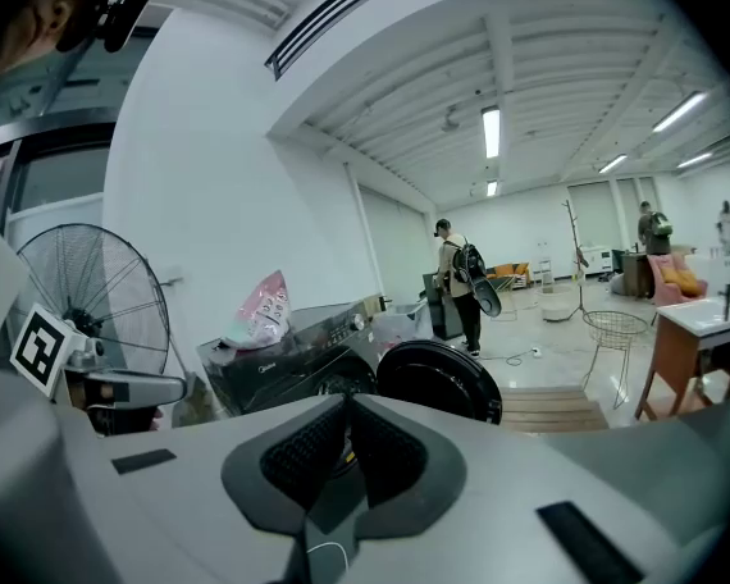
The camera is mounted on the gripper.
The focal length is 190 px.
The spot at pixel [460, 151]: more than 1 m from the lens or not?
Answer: Yes.
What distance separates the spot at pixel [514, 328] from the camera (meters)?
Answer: 2.511 m.
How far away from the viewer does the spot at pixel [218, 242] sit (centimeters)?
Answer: 94.7 cm.
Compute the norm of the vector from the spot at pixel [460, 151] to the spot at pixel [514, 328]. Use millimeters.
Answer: 2889 mm.
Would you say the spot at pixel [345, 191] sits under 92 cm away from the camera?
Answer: No.
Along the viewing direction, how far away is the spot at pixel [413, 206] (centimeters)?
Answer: 431.2 cm.
